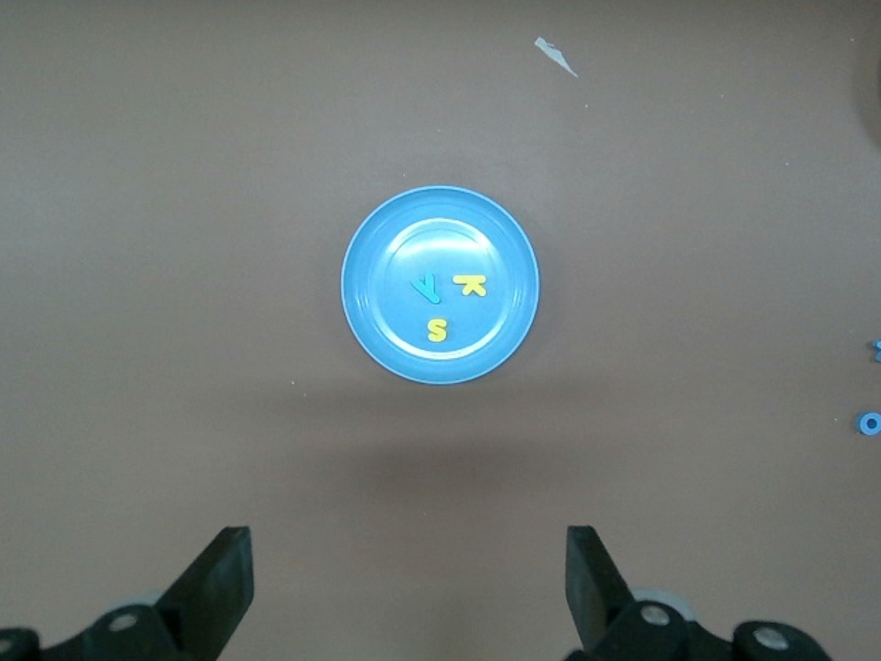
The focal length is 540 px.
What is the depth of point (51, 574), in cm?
59.3
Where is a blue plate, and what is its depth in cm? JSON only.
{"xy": [489, 234], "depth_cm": 54.1}
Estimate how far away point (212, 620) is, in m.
0.125
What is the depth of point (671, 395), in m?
0.568
